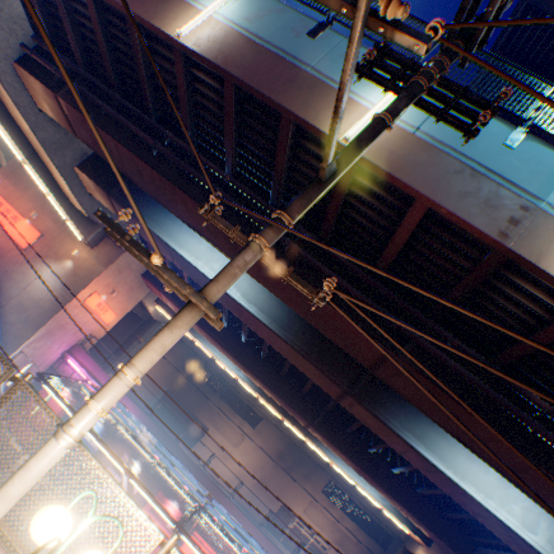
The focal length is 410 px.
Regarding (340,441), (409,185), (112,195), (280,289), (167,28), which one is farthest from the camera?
(340,441)

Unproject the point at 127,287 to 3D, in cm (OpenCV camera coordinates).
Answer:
(-1103, 82, 2901)

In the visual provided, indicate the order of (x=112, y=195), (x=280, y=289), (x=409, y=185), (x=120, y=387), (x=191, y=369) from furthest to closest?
1. (x=191, y=369)
2. (x=112, y=195)
3. (x=280, y=289)
4. (x=409, y=185)
5. (x=120, y=387)

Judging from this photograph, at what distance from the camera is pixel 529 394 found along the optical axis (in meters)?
10.0

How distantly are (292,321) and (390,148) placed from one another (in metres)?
8.96

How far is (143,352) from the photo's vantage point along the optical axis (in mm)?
3774

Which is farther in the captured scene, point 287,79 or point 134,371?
point 287,79

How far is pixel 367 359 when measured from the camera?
12.0 meters

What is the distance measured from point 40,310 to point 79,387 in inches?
423

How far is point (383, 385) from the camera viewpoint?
15704 mm

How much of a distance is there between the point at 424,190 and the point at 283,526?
45.0m

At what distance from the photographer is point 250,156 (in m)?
11.9

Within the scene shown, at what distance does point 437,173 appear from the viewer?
882 centimetres

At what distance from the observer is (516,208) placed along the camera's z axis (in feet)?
28.0

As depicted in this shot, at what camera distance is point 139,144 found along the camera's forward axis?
43.8 feet

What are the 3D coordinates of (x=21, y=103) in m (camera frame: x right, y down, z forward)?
(-10.07, -6.72, 15.78)

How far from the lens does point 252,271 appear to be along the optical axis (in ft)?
43.8

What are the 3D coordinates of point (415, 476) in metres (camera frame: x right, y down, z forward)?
(7.95, 11.66, 23.47)

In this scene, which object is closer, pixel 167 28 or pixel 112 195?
pixel 167 28

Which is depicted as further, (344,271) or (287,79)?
(344,271)

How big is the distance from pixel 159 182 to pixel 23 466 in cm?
1128

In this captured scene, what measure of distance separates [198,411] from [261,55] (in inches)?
1669

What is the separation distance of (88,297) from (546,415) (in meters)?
24.6
